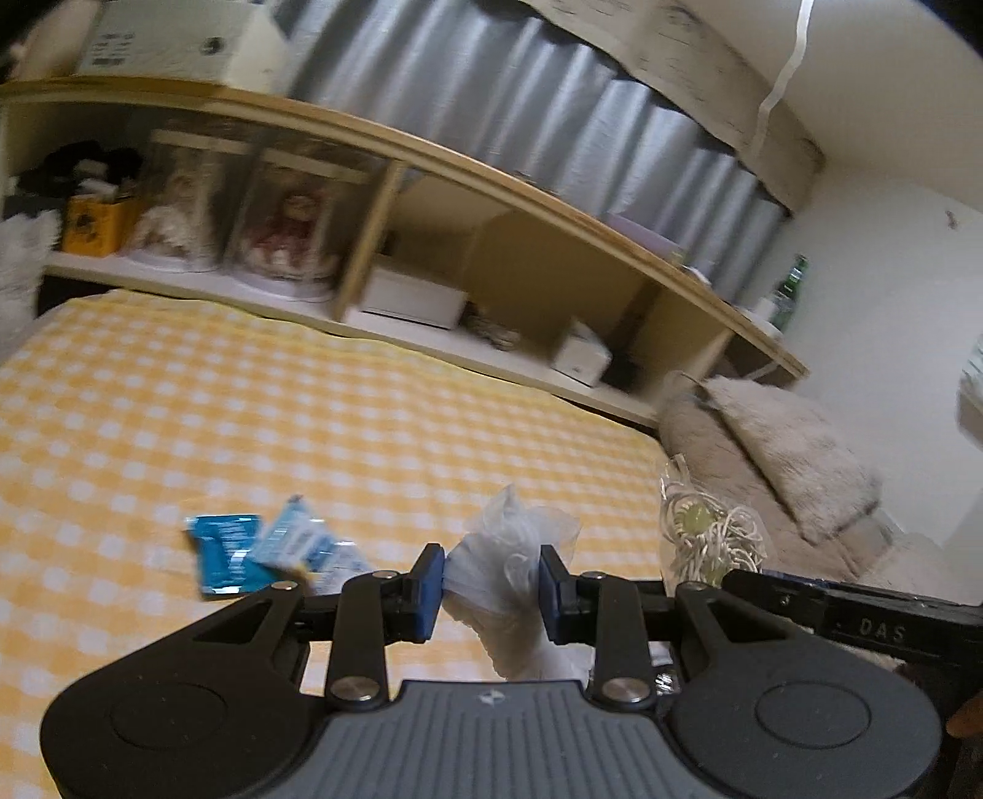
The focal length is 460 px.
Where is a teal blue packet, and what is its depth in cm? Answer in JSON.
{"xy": [227, 573], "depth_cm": 28.3}
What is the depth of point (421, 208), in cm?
67.9
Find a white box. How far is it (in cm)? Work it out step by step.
Location: (582, 356)
Edge pixels: (561, 342), (607, 365)
Size in the image = √((607 − 561)² + (365 − 342)²) = 51 px
Actual size ≈ 10.1 cm
Depth = focal length × actual size ÷ size in the image = 460 × 10.1 ÷ 51 = 91.1 cm
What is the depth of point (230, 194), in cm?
55.4
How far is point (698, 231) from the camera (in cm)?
100.9
